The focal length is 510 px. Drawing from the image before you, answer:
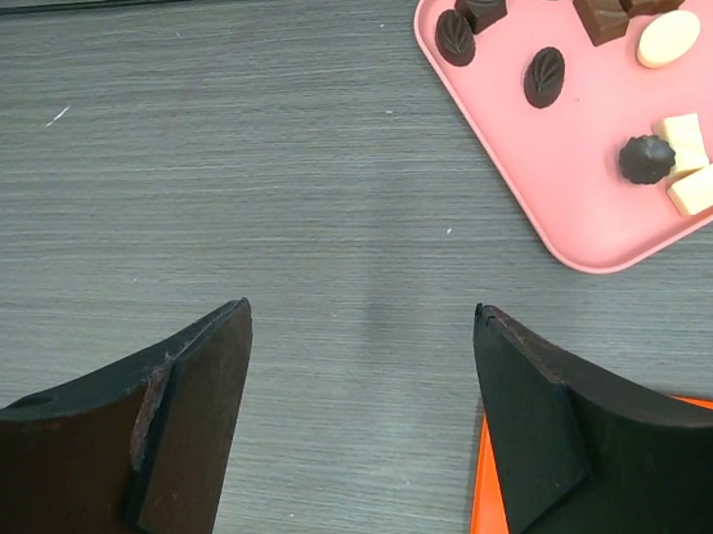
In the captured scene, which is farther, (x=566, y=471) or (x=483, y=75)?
(x=483, y=75)

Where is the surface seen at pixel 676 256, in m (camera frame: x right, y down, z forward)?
(0.190, -0.006, 0.292)

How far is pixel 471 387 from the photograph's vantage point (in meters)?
0.305

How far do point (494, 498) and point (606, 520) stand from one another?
0.249 meters

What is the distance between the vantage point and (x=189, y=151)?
1.179 feet

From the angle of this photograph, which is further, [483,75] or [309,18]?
[309,18]

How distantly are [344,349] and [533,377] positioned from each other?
23.2cm

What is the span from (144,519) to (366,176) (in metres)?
0.273

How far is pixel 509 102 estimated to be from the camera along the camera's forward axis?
320 mm

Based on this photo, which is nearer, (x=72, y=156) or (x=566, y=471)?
(x=566, y=471)

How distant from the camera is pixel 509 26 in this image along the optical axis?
326 mm

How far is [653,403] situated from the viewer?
7.5 cm

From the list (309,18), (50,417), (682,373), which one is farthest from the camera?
(309,18)

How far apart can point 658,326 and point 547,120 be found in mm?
142

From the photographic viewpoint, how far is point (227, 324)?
12.6 centimetres

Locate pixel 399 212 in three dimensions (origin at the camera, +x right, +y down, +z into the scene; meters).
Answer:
(0.028, -0.035, 0.326)

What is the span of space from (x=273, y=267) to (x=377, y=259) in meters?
0.070

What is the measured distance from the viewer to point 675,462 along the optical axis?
0.171 feet

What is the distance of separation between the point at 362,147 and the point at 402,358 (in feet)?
0.461

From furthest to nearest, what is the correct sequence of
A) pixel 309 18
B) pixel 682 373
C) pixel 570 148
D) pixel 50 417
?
pixel 309 18 > pixel 570 148 > pixel 682 373 > pixel 50 417

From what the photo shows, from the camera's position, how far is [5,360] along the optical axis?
0.366 meters

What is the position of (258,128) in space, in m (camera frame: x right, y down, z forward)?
(-0.069, -0.097, 0.352)

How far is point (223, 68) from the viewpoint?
0.362 meters
